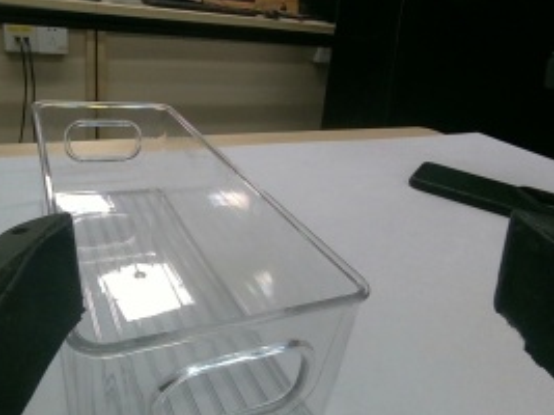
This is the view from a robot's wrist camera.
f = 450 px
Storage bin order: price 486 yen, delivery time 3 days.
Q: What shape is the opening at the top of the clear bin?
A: It is a long rectangle with rounded corners.
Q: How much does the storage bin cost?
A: The storage bin costs 486 yen.
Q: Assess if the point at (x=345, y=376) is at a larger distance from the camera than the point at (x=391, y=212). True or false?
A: False
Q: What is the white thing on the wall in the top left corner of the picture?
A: It is an electrical socket with cables plugged into it.
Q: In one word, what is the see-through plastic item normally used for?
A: Storage
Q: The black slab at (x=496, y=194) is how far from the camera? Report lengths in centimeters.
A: 46.9 centimeters
